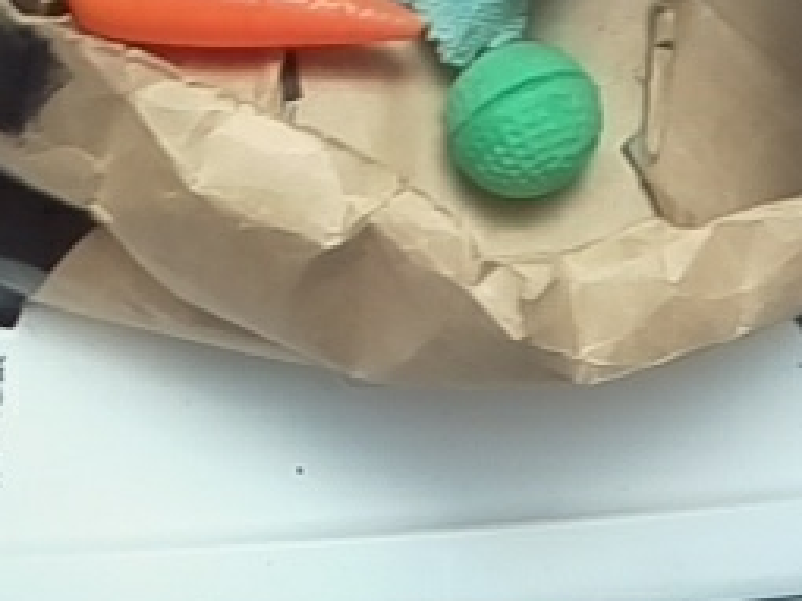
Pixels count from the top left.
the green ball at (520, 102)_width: 4 cm.
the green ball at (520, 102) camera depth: 26 cm.
